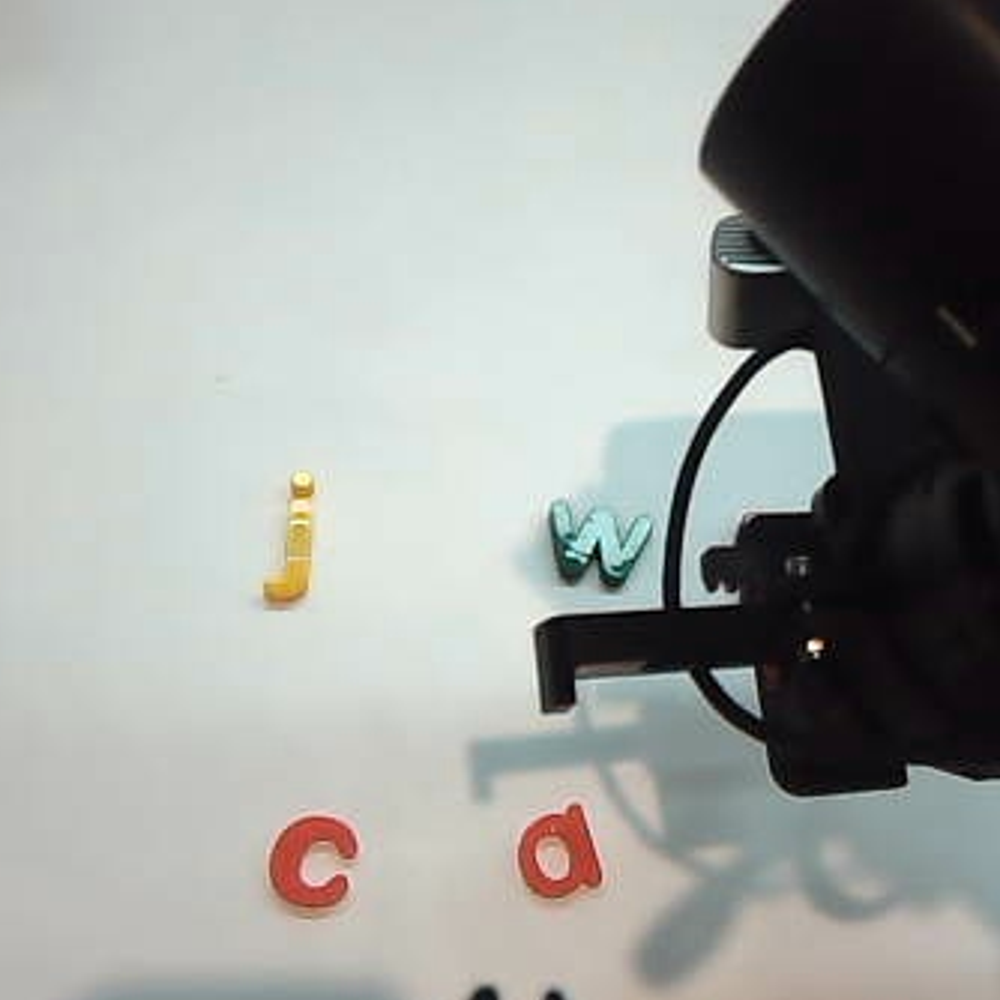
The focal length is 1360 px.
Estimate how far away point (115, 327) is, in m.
0.44
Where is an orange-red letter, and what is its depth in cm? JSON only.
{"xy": [567, 824], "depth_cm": 38.3}
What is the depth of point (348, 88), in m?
0.49
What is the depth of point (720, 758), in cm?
39.9
